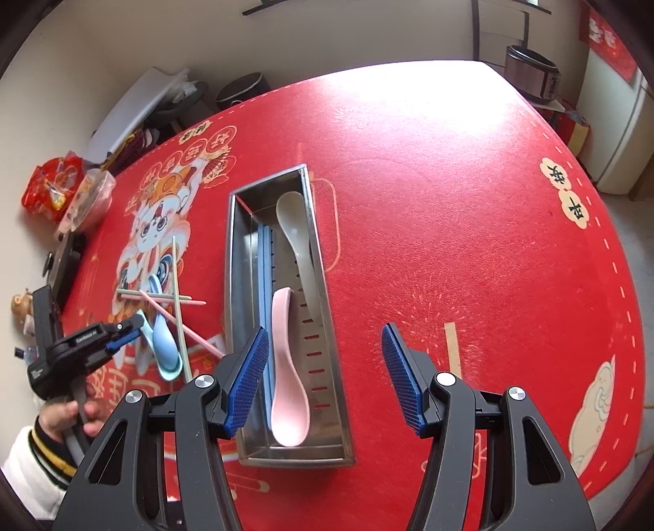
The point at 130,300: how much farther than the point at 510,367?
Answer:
16.3 centimeters
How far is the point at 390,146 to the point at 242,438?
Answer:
36.0 centimeters
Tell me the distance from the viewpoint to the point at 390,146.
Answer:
29.2 centimeters
